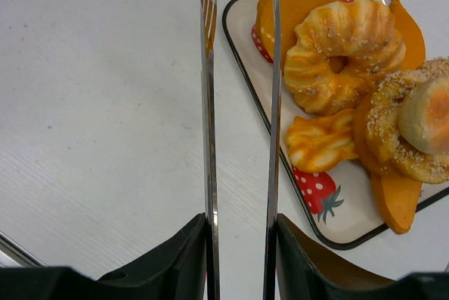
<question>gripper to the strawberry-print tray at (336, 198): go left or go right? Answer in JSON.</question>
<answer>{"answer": "right"}</answer>
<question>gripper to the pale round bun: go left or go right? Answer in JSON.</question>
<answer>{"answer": "right"}</answer>
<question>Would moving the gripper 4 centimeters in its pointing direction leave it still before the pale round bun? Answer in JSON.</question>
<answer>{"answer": true}</answer>
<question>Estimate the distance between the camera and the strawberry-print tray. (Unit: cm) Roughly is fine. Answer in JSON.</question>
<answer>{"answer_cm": 39}</answer>
